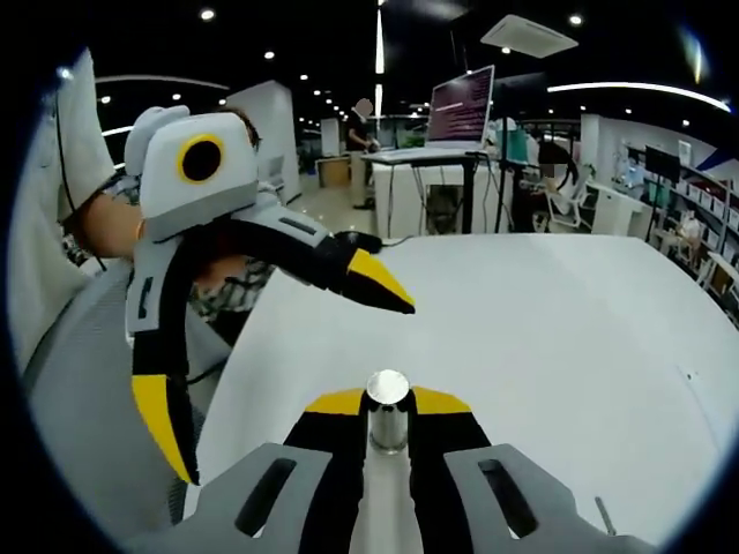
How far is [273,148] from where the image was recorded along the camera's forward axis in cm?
326.4

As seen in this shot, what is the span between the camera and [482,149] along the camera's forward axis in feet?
1.55

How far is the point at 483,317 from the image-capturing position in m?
0.27

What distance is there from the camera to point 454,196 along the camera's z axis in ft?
6.73

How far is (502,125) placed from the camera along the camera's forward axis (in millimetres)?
1324

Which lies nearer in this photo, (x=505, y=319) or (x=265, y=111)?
(x=505, y=319)

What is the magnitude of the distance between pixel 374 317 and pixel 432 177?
1.80 m

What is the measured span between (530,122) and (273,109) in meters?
5.11

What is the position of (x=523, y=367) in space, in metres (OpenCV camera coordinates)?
(0.138, 0.083, 0.200)

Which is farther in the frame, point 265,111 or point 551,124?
point 551,124

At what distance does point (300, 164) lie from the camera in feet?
15.45

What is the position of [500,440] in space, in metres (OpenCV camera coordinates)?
(0.091, 0.122, 0.143)

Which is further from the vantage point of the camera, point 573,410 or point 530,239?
point 530,239

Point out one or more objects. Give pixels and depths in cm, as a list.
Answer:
- pin (387, 417): 10.8 cm

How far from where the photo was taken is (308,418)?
0.08 meters

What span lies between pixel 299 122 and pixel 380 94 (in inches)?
72.92

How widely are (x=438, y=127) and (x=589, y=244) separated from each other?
0.57 m

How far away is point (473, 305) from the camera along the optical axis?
29.2cm
